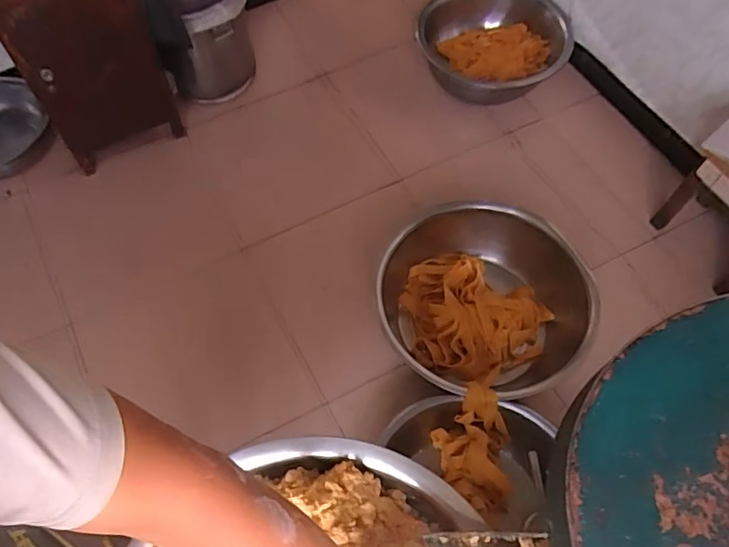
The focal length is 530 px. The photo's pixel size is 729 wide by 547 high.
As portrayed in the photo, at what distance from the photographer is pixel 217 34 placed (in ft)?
6.234

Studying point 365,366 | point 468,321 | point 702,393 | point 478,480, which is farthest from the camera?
point 365,366

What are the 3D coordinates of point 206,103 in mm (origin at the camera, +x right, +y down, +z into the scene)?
(-625, -663, 2121)

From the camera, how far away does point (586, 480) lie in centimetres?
31.6

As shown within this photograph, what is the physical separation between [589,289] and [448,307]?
1.444 ft

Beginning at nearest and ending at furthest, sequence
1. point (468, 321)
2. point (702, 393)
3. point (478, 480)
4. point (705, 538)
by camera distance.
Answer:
point (705, 538), point (702, 393), point (478, 480), point (468, 321)

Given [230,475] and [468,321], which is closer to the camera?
[230,475]

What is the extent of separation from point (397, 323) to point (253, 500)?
1.282m

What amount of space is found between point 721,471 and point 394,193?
1557 millimetres

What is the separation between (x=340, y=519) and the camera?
56.1cm

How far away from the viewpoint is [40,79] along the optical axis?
62.60 inches

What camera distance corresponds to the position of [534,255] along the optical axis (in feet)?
5.452

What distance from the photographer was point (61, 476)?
26.9cm

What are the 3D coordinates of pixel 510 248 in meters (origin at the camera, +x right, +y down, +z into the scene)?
(0.441, -0.070, 1.667)

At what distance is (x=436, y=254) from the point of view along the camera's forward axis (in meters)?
1.665

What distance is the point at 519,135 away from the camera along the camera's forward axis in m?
2.066

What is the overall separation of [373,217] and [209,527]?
1523 millimetres

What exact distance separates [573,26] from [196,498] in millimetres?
2257

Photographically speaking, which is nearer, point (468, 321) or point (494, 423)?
point (494, 423)

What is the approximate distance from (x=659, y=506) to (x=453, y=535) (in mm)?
283

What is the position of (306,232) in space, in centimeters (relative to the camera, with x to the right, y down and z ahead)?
(-20.0, -13.3, 181.7)

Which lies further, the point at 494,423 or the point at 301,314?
the point at 301,314

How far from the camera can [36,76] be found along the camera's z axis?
1.577 m
